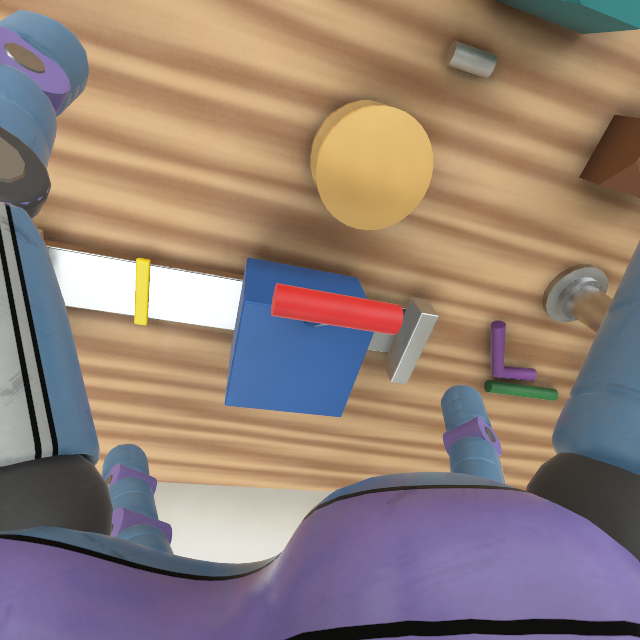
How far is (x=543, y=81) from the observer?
0.335m

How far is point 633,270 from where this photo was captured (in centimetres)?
6.3

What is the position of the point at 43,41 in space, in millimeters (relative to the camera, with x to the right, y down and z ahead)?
(-69, -70, 101)

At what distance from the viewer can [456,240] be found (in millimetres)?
404

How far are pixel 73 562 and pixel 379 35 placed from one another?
0.362m

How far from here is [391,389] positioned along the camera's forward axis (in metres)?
0.504

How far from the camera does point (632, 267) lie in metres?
0.064

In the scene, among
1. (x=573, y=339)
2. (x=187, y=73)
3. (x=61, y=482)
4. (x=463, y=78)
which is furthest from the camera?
(x=573, y=339)

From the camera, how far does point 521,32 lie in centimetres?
31.4

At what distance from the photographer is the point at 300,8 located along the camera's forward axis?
0.952ft

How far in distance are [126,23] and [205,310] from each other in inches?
9.10

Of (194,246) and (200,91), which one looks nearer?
(200,91)

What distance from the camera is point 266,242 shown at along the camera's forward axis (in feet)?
1.252

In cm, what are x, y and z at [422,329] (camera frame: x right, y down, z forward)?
(10.2, 0.9, 40.2)

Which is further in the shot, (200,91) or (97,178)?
(97,178)

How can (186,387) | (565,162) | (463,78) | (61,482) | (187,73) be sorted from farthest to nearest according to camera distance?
(186,387)
(565,162)
(463,78)
(187,73)
(61,482)

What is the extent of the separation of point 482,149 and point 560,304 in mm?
198

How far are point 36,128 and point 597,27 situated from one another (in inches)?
14.75

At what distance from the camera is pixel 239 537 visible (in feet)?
2.670

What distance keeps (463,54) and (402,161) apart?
9.6 centimetres

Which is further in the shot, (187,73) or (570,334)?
(570,334)

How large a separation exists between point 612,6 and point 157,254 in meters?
0.385

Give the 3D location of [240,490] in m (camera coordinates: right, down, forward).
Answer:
(-0.177, 0.380, 0.902)
